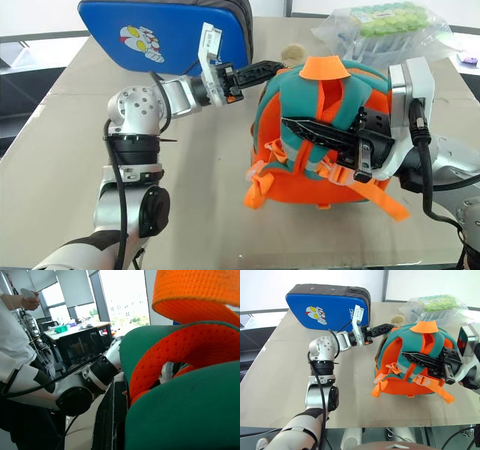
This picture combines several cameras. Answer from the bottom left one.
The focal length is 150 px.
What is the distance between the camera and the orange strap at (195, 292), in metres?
About 0.07 metres.

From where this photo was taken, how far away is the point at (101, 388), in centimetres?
That's 31 centimetres.

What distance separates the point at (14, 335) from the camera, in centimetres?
89 centimetres, roughly.

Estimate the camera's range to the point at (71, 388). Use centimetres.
Somewhere near 29 centimetres.

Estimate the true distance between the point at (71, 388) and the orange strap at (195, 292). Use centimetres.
Roughly 27 centimetres.

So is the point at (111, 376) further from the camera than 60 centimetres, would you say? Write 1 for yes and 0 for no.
0

